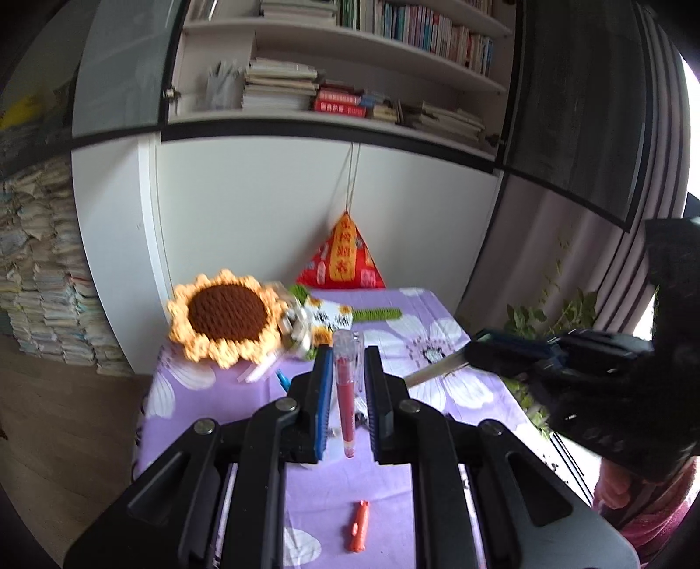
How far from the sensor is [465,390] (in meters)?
0.405

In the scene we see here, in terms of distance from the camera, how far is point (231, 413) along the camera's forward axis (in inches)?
12.16

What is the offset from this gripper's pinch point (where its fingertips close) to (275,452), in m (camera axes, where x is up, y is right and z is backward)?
(-0.009, -0.020, 0.072)

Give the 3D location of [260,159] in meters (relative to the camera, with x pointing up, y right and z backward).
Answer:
(0.306, -0.220, -0.572)

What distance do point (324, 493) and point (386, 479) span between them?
0.255ft

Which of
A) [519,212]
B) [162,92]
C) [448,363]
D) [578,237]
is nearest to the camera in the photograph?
[448,363]

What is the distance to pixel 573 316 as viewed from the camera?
1.943 feet

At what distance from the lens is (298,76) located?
0.524m

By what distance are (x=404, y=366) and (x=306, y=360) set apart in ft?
0.546

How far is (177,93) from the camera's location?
43.8 centimetres

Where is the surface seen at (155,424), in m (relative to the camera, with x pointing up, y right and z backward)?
(-0.188, -0.266, -0.255)

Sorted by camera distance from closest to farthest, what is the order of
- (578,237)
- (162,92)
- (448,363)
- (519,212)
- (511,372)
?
(511,372) → (448,363) → (162,92) → (578,237) → (519,212)

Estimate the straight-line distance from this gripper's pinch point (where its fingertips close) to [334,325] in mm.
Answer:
332

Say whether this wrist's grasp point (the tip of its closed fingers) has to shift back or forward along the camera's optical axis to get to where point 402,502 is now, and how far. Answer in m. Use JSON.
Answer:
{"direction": "forward", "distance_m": 0.108}

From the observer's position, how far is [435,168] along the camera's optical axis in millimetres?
715

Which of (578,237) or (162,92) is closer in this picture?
(162,92)

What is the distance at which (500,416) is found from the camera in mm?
358

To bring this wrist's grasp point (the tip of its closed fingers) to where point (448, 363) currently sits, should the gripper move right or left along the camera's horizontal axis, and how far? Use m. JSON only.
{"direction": "right", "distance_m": 0.060}

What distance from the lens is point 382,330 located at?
0.509 metres

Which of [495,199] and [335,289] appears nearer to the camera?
[335,289]

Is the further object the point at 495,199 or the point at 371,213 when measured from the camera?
the point at 495,199

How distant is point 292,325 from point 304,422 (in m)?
0.368

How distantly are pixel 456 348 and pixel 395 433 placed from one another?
0.469 metres

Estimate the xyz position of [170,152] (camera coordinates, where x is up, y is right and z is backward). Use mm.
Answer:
(324, -441, -482)

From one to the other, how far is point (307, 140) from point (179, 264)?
0.486 meters

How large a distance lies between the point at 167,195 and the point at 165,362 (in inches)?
17.14

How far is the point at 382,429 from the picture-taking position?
0.237ft
